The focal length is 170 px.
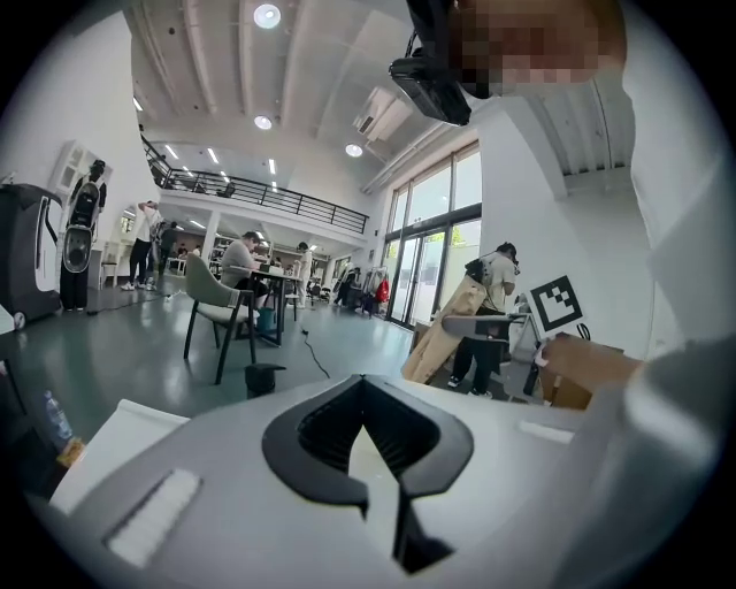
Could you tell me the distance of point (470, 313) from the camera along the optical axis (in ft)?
0.841

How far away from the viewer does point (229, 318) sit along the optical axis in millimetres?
941

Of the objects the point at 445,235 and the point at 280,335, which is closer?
the point at 280,335

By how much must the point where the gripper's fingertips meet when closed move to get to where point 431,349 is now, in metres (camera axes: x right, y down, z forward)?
(0.100, 0.043, 0.161)

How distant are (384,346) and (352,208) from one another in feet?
17.740

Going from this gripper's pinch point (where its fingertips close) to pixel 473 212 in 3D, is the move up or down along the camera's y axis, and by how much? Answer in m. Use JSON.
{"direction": "up", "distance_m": 1.537}

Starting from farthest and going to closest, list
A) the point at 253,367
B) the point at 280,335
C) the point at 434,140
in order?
1. the point at 434,140
2. the point at 280,335
3. the point at 253,367

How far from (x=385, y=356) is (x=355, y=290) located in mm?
3742

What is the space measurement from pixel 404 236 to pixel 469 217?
1937mm

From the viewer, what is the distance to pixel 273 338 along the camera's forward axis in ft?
5.576

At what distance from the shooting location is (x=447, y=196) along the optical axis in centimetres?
347.2

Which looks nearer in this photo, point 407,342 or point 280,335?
point 280,335

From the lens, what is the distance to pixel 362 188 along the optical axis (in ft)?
20.240

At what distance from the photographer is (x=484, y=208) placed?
2318 millimetres

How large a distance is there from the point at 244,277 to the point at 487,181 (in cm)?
383.9

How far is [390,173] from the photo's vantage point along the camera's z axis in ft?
15.971

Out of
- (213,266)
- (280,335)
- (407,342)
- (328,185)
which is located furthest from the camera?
(328,185)

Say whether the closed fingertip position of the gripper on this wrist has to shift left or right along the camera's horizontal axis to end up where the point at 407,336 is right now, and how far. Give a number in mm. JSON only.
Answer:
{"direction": "right", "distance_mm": 831}

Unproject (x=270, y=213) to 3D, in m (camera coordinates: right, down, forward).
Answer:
(-2.926, -2.387, 4.680)

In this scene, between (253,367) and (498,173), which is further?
(498,173)

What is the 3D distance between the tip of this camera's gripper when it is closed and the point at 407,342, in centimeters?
309.0

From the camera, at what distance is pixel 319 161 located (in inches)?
209.59

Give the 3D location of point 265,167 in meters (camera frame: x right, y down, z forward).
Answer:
(-3.833, -4.690, 5.211)

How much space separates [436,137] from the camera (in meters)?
3.207

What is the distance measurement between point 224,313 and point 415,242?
13.736 ft

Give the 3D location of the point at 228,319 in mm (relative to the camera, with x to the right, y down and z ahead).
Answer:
(-878, 177, 931)

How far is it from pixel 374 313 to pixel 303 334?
291.8cm
